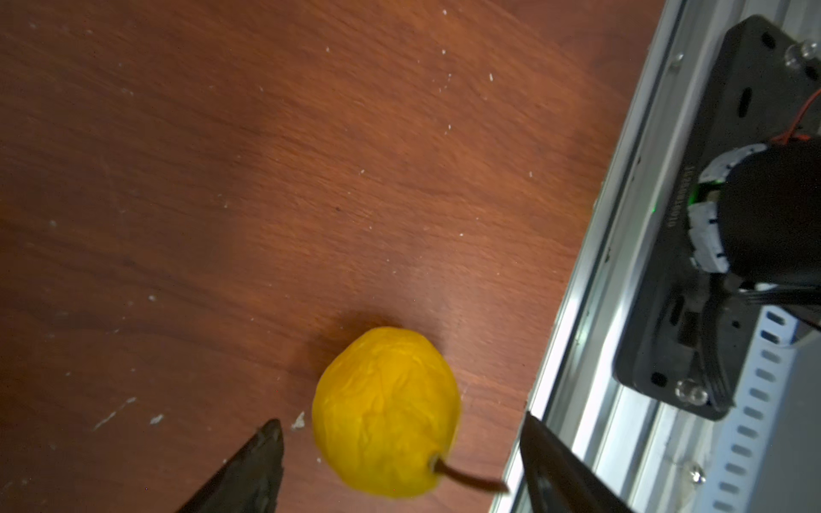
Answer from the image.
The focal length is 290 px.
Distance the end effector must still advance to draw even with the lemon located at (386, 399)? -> Around 0.009m to go.
